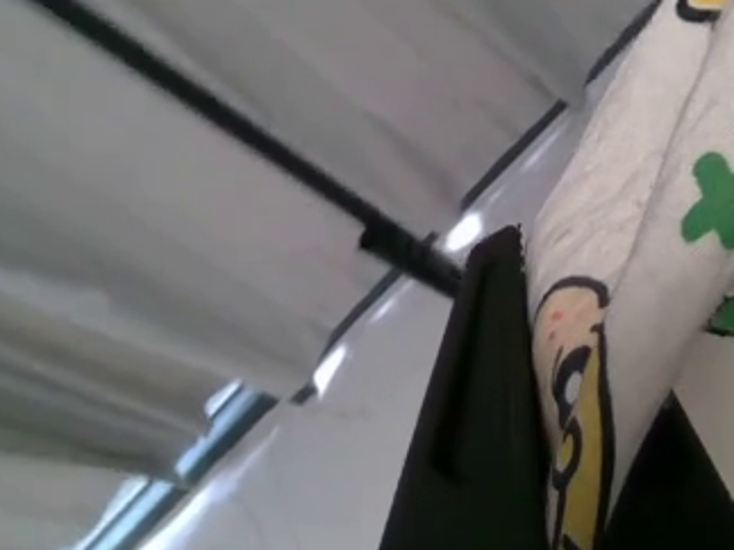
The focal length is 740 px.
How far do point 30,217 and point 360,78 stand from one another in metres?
0.665

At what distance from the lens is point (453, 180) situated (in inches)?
65.57

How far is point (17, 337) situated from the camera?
1.558 metres

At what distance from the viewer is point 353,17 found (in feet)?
4.630

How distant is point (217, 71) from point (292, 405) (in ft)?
2.783

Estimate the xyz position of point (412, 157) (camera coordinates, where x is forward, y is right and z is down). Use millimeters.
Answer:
(1612, 103, -255)

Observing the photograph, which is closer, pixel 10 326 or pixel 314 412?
pixel 10 326

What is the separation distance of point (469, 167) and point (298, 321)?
1.770 ft

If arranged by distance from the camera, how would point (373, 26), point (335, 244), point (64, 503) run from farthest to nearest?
point (64, 503) → point (335, 244) → point (373, 26)

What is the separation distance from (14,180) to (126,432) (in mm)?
688

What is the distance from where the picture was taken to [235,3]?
133.9 cm

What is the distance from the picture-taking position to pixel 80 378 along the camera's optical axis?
1670 mm

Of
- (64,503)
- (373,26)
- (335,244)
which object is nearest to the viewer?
(373,26)

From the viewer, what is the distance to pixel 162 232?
1555mm

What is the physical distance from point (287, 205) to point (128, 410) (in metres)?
0.618

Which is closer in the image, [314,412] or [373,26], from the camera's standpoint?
[373,26]

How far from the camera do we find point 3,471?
1.812 meters

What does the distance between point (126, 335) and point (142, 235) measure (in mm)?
205

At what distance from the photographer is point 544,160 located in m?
1.599

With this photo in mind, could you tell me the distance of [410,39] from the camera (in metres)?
1.462

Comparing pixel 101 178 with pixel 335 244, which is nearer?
pixel 101 178

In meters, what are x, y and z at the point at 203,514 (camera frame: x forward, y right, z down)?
(1.948, -0.408, 0.611)

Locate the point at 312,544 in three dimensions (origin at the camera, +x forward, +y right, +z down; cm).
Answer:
(163.8, -11.4, 58.7)
